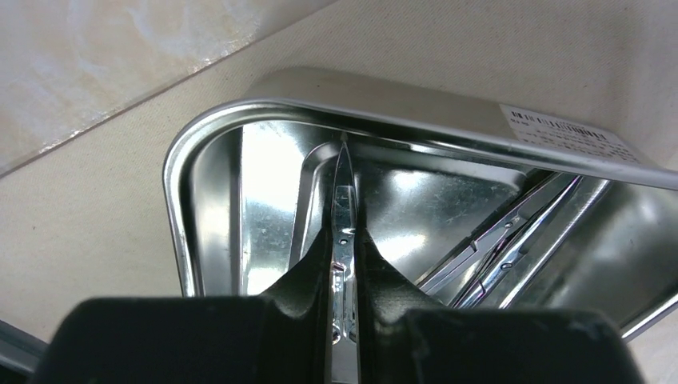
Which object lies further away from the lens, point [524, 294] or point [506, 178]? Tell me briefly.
Looks like point [524, 294].
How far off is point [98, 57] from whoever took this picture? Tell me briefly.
I'd estimate 108 mm.
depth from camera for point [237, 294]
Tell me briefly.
Close to 169 mm.
